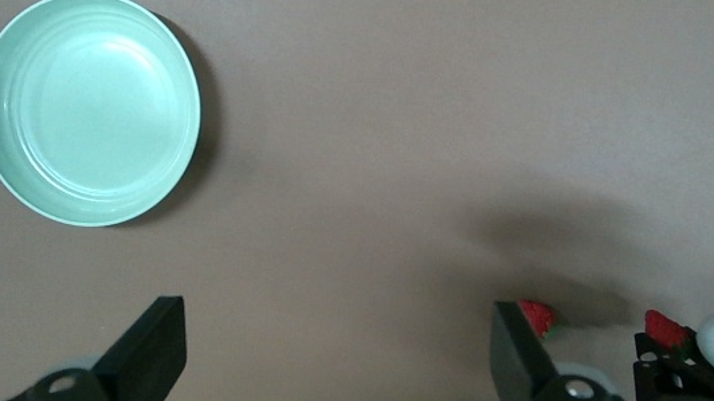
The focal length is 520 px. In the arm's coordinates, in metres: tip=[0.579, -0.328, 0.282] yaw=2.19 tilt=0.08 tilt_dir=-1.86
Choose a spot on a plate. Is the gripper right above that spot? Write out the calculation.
Plate: at (89, 99)
Spot straight below the gripper: (376, 197)
Error right in the picture ≈ -0.251 m
Error up in the picture ≈ 0.088 m
Picture right, in the arm's axes = (cos(yaw), sin(yaw)) = (cos(2.19), sin(2.19)) = (-0.580, 0.814)
Picture up, in the arm's axes = (-sin(yaw), cos(yaw)) = (-0.814, -0.580)
Move = error right × picture right + error up × picture up = -0.251 × (-0.580, 0.814) + 0.088 × (-0.814, -0.580) = (0.074, -0.255) m
Goal = tip + move = (0.579, -0.328) + (0.074, -0.255) = (0.653, -0.583) m
Distance to move = √(0.074² + (-0.255)²) = 0.266 m
Lined up (within 0.02 m)? 0.266 ≥ 0.02, so no
